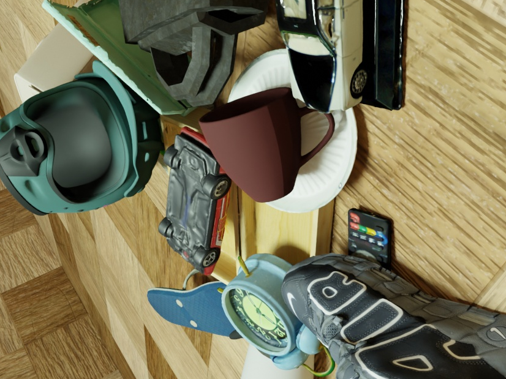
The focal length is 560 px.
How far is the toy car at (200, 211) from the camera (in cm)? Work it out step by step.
Edges: (202, 135), (193, 267)
Actual size ≈ 15.8 cm
Size in pixels = √((202 − 193)² + (267 − 135)²) = 132 px
Distance from the camera = focal length × actual size / size in pixels = 560 × 15.8 / 132 = 67.0 cm
